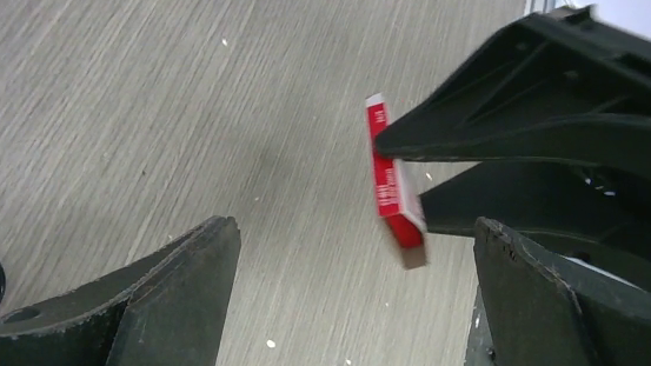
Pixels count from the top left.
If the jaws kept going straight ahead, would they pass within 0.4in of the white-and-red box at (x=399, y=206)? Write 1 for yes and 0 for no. 0
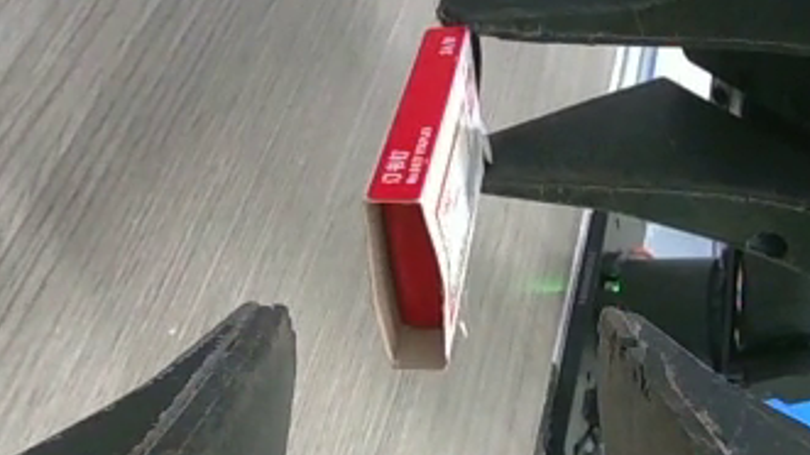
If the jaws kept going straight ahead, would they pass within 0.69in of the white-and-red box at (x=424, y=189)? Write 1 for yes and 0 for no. 1
